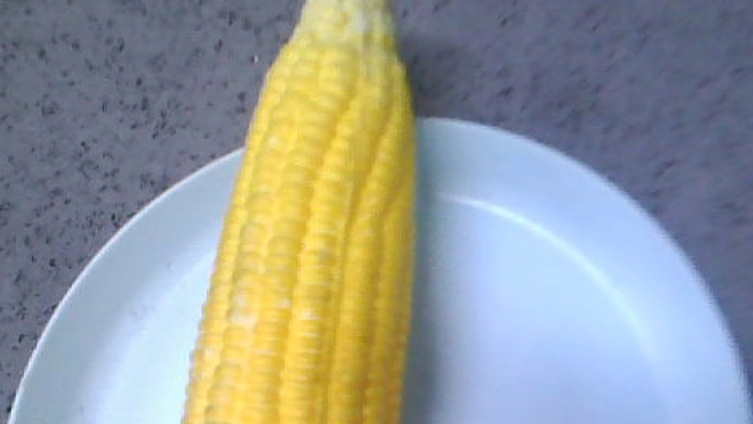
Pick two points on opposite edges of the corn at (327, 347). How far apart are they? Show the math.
Actual span ≈ 4.6 cm
Edges: (200, 329), (403, 358)
Span in the image = sqrt((403 - 200)^2 + (358 - 329)^2) = 205 px
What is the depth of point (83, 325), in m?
0.213
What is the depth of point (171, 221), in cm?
21.8
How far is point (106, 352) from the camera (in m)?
0.216
